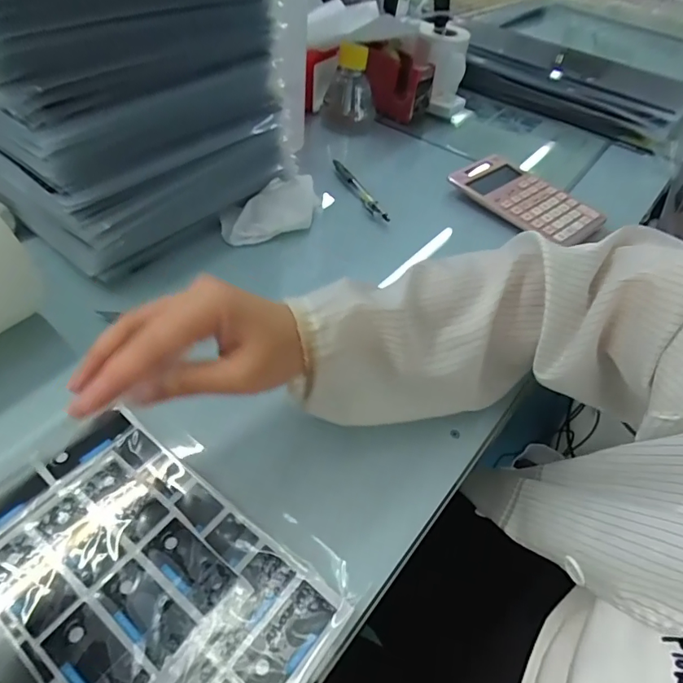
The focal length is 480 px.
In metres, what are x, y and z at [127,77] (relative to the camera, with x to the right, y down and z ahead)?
(-0.186, -0.229, 0.413)

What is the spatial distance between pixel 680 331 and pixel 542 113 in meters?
0.661

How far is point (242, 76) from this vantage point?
0.492m

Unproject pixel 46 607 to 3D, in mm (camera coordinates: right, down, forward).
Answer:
(-169, 153, 279)

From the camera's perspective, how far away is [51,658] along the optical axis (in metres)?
0.264

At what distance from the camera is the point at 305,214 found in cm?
54.4

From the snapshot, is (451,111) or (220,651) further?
(451,111)

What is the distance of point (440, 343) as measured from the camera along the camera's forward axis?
0.321 m

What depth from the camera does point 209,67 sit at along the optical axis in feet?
1.500

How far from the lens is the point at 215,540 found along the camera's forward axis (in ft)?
1.025

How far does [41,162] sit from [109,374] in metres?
0.233

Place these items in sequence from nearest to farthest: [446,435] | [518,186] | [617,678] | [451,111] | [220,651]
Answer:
[617,678], [220,651], [446,435], [518,186], [451,111]

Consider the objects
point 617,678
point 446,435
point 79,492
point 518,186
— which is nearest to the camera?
point 617,678

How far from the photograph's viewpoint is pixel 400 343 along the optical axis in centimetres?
30.6

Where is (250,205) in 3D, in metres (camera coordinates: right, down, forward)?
(-0.101, -0.150, 0.529)

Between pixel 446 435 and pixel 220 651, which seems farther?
pixel 446 435

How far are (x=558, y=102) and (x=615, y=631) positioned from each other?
793 mm

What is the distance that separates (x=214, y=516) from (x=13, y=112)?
1.087ft

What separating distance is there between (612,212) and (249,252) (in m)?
0.574

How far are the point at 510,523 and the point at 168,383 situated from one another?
0.294 meters

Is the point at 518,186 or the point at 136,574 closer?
the point at 136,574

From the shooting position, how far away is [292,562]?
1.013ft

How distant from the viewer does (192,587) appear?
0.960 ft
